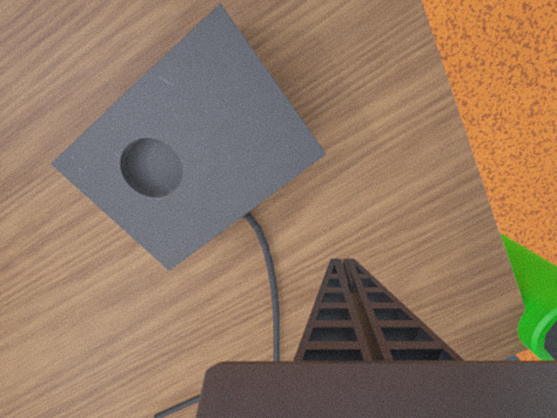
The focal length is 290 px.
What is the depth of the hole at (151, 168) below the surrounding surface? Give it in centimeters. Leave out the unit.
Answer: 1
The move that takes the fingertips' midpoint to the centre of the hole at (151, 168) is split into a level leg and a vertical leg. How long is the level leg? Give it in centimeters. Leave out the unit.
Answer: 11
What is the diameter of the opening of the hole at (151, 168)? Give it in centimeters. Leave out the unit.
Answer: 4
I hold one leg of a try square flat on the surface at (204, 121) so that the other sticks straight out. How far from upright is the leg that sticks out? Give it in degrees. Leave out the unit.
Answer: 0
